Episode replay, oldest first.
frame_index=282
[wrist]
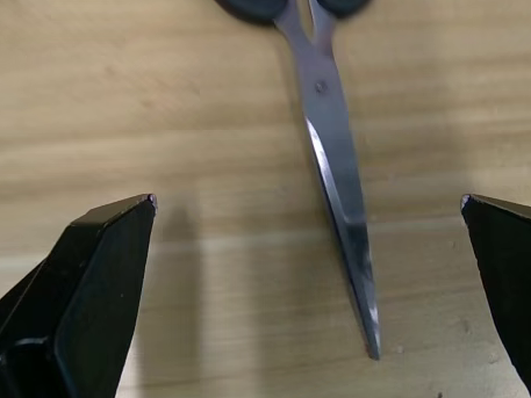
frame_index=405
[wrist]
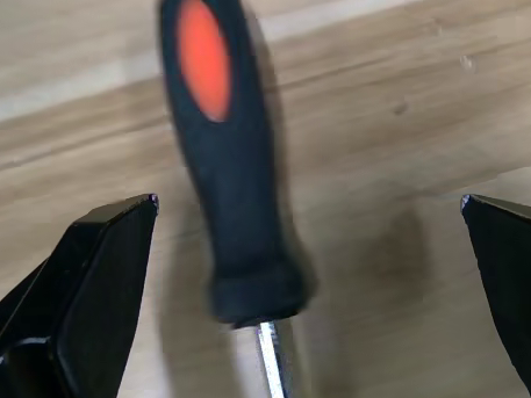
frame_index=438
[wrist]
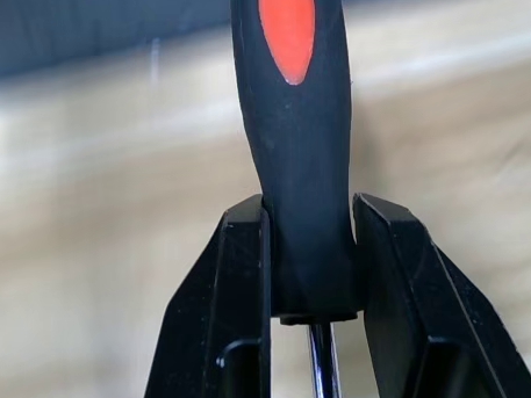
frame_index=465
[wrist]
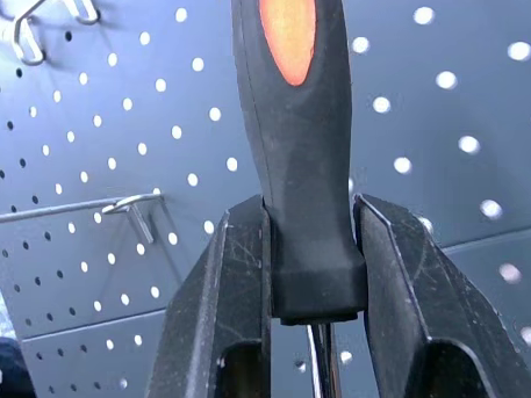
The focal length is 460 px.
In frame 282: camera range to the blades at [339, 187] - 131 millimeters
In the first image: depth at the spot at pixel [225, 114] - 138 millimeters
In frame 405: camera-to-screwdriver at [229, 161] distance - 117 millimeters
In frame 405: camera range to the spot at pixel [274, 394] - 112 millimeters
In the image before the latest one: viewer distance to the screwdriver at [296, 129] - 91 millimeters
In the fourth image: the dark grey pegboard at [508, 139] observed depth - 171 millimeters
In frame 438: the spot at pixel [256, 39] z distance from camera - 95 millimeters
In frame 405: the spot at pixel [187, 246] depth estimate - 131 millimeters
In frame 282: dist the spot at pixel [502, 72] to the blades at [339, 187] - 71 millimeters
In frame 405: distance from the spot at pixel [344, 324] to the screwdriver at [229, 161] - 52 millimeters
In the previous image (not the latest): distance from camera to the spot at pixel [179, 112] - 245 millimeters
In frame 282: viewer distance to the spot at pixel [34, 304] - 65 millimeters
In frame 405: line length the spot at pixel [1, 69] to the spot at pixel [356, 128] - 115 millimeters
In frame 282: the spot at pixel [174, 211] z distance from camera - 132 millimeters
